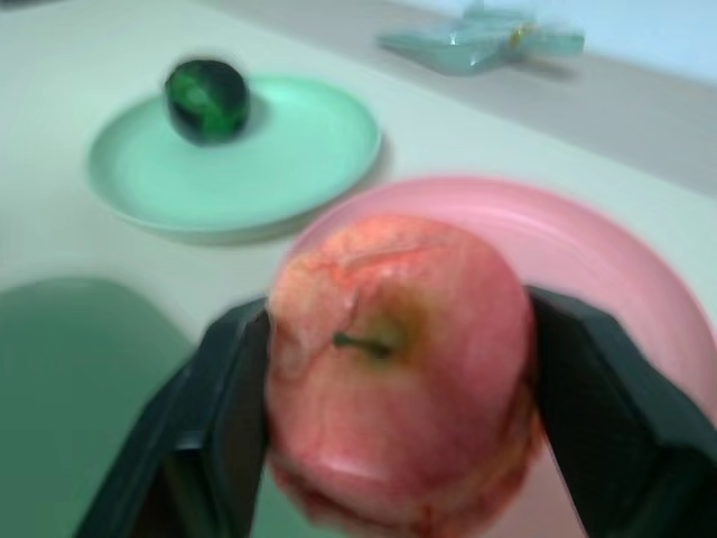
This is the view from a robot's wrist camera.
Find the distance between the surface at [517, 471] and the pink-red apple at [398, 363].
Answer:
They're about 3.0 cm apart.
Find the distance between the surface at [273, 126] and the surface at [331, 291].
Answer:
They're about 29.2 cm apart.
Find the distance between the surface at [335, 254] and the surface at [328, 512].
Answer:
They're about 4.9 cm apart.
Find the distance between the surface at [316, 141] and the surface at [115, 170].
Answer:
They're about 14.2 cm apart.
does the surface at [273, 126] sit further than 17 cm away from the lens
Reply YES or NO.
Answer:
YES
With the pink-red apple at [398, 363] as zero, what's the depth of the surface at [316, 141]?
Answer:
Roughly 25.1 cm.
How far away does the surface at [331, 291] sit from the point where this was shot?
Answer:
The camera is 8.7 cm from the surface at [331, 291].
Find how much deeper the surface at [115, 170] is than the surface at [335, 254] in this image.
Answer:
21.0 cm farther.
